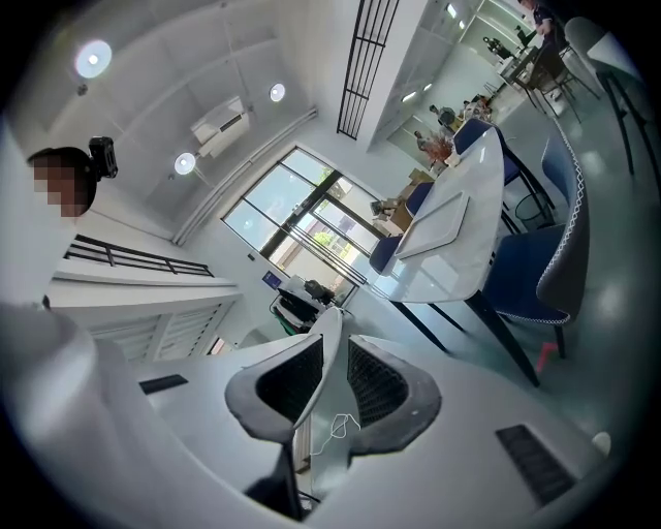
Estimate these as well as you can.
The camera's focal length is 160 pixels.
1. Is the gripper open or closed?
The gripper is open, with a gap between its fingers.
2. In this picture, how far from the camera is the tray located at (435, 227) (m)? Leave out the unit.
0.59
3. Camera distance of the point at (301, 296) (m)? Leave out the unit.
3.38
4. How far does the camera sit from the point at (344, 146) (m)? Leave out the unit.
4.44
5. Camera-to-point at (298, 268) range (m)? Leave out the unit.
4.21
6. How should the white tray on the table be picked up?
Grip its rim and keep it level.
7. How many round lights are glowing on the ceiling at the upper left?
There are three round lights glowing there.
